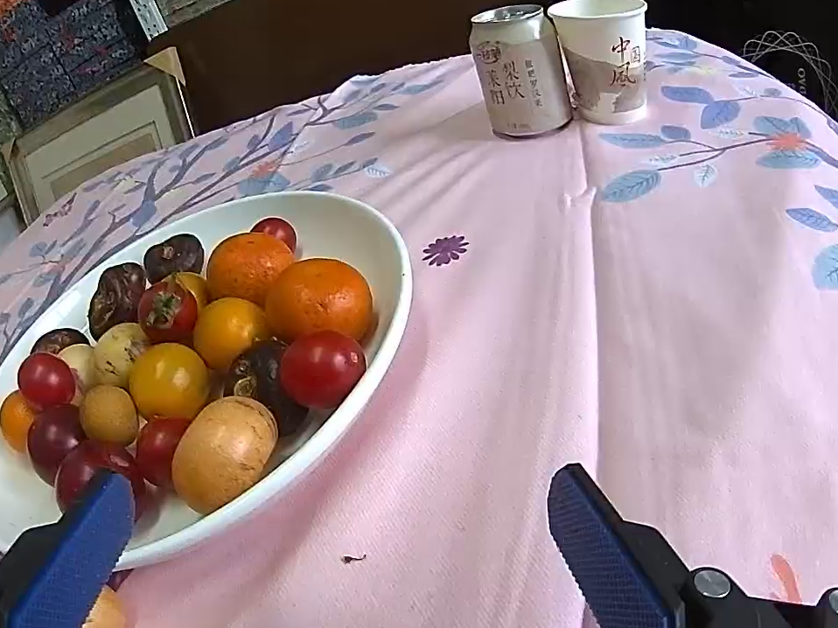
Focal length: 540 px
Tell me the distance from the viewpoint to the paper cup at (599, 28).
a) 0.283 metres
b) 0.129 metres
a
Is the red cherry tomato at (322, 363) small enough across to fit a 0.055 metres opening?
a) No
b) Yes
b
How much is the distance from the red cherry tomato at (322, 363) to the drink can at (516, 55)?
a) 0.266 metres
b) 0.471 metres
a
